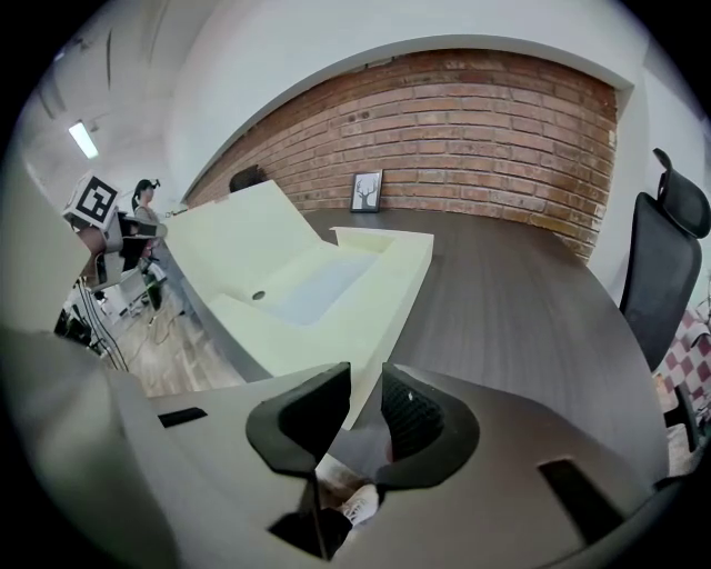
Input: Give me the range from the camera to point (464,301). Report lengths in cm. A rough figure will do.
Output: 23 cm
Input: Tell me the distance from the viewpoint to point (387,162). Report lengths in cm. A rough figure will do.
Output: 64 cm
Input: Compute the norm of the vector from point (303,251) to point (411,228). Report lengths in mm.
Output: 333 mm
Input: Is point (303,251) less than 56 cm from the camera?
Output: yes
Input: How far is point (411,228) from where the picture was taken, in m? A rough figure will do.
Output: 0.51 m
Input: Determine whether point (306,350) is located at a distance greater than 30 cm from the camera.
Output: no
